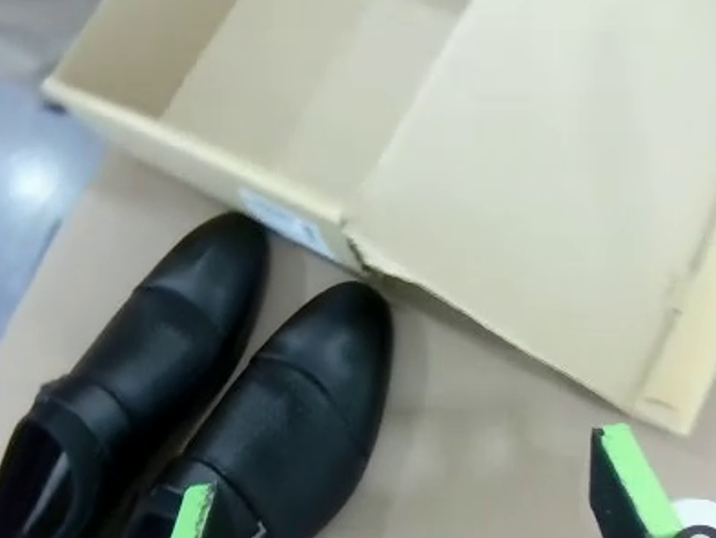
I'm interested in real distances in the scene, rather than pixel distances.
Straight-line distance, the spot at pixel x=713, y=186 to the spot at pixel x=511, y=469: 22 cm.
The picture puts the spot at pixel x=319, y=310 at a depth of 38 cm.
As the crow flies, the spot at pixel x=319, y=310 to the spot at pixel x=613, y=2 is 25 cm.
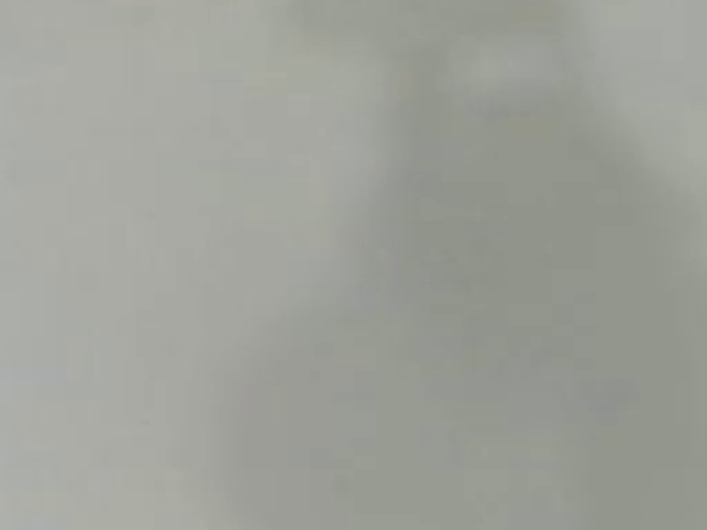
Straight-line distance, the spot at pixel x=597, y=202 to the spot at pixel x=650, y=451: 9 cm.
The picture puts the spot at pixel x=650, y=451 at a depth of 32 cm.
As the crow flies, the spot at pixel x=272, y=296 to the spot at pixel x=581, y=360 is 10 cm.
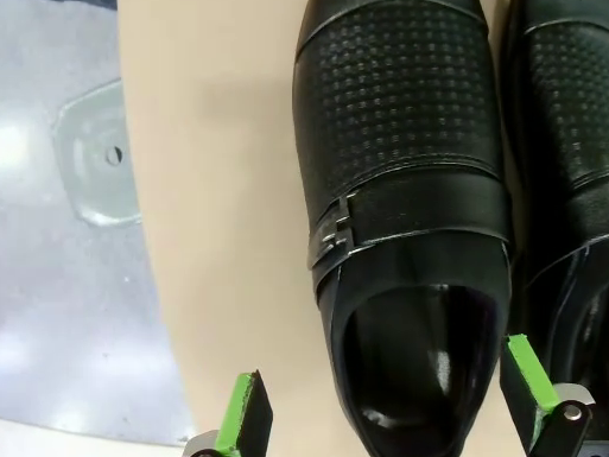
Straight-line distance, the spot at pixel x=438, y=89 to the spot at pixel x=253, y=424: 13 cm.
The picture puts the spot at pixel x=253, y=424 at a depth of 11 cm.
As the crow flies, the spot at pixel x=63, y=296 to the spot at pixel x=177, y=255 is 135 cm.
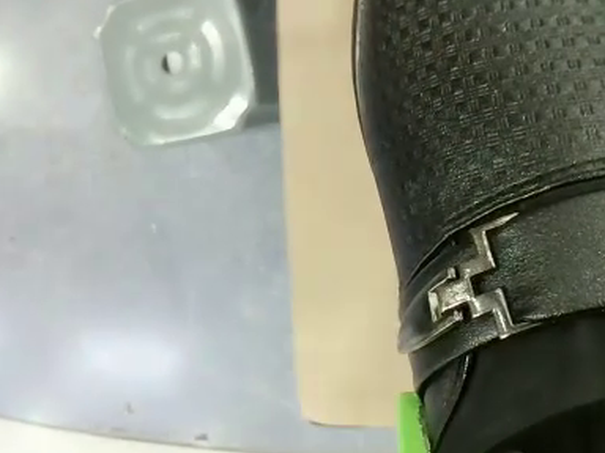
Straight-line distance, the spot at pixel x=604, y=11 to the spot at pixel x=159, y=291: 151 cm.
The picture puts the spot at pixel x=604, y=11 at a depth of 11 cm.
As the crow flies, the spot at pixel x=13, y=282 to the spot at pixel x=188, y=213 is 67 cm.
